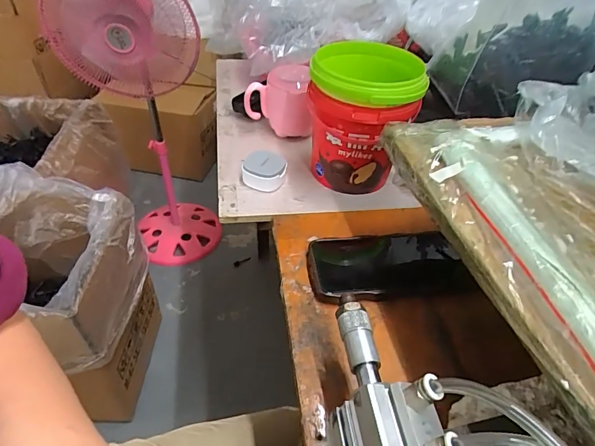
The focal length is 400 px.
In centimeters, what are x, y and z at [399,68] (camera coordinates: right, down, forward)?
(13.2, -20.1, 52.2)

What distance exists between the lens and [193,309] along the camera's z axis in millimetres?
1241

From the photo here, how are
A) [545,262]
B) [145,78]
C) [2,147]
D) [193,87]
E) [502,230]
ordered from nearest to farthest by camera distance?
1. [545,262]
2. [502,230]
3. [145,78]
4. [2,147]
5. [193,87]

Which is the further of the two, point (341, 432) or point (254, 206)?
point (254, 206)

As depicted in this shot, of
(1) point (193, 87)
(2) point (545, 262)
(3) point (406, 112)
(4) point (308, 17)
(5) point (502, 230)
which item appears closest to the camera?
(2) point (545, 262)

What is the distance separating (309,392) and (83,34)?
3.132 feet

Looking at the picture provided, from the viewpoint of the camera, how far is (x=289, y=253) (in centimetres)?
44.2

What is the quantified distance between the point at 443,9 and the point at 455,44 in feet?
0.55

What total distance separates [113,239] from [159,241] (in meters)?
0.60

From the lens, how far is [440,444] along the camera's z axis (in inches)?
8.29

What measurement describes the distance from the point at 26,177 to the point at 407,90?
803mm

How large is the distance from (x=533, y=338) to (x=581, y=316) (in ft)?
0.09

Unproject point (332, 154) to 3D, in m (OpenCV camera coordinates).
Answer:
(0.043, -0.085, 0.496)

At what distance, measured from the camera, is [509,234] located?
265 millimetres

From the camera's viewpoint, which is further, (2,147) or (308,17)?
(2,147)

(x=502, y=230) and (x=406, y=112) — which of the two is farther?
(x=406, y=112)

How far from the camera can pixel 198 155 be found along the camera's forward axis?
1.65m

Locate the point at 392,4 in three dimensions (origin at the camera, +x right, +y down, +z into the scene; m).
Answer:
(0.158, -0.363, 0.670)

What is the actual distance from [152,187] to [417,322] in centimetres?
146.9

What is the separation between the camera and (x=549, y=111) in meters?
0.30

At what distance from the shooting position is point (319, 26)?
2.048ft

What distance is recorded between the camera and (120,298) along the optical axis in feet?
2.57

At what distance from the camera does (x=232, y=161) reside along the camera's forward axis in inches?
22.68
